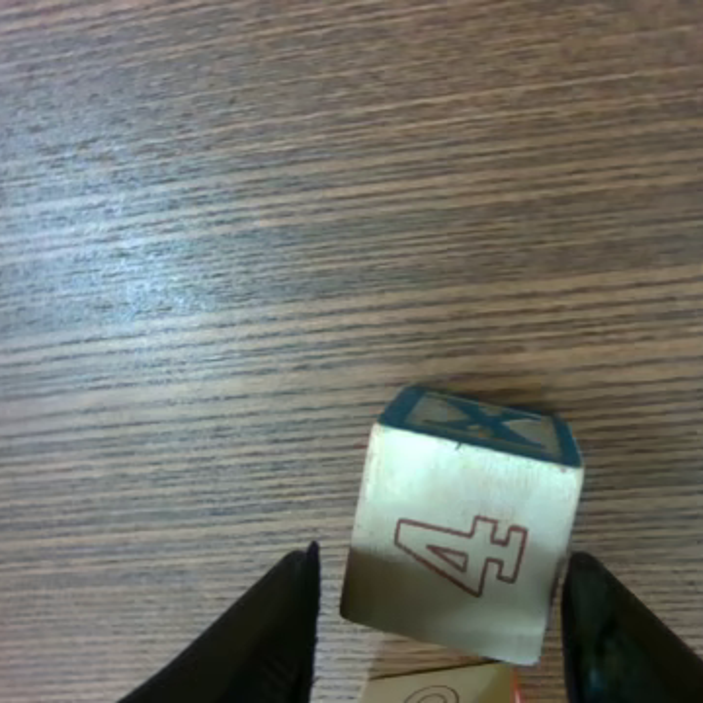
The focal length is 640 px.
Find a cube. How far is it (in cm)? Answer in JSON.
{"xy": [471, 485], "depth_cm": 8.6}
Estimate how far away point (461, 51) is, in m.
0.107
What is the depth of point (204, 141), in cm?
11.5
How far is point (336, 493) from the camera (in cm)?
12.2
